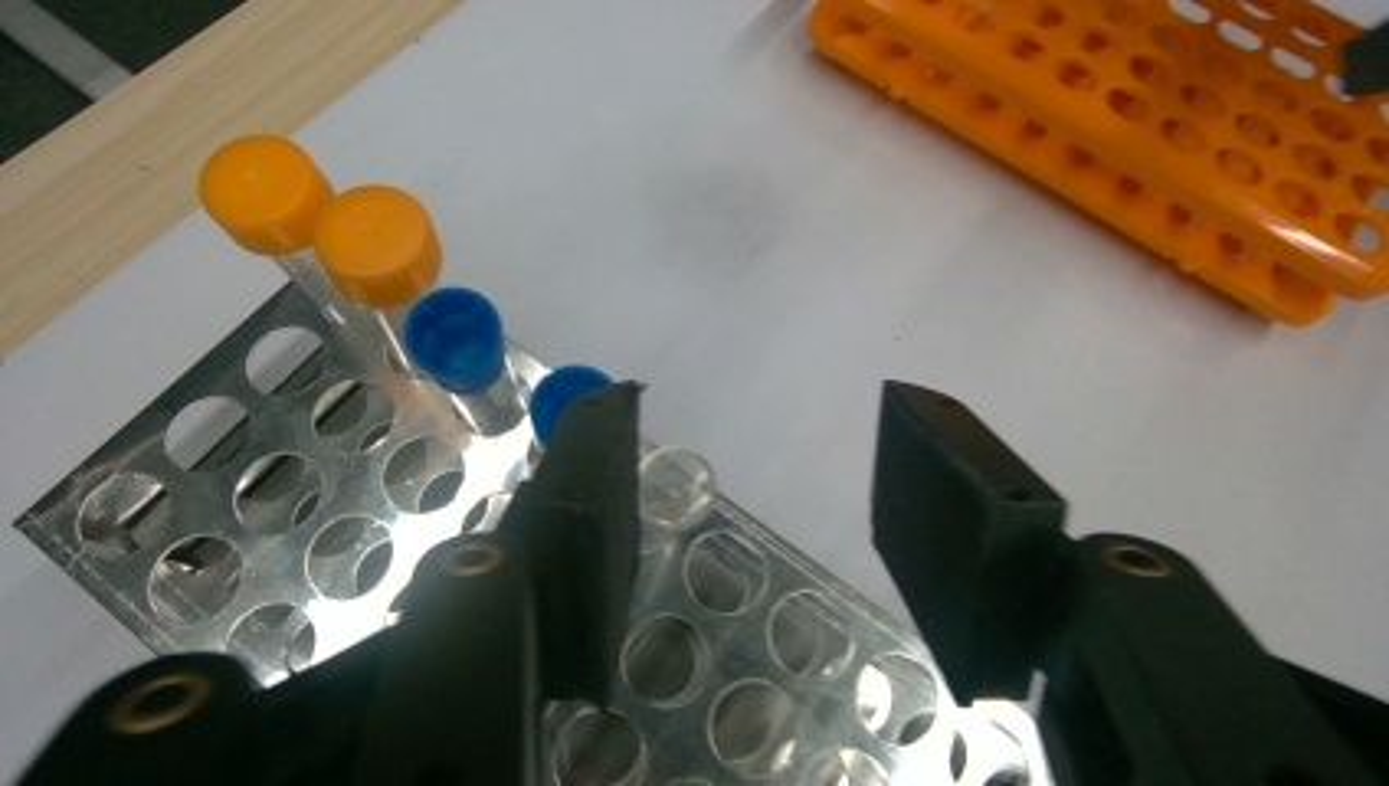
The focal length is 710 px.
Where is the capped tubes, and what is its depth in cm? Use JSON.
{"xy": [375, 247], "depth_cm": 12.8}
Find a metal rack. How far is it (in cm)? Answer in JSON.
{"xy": [299, 492], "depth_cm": 16.3}
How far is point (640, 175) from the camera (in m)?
0.292
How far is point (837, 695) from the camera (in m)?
0.155
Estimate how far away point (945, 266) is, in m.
0.287
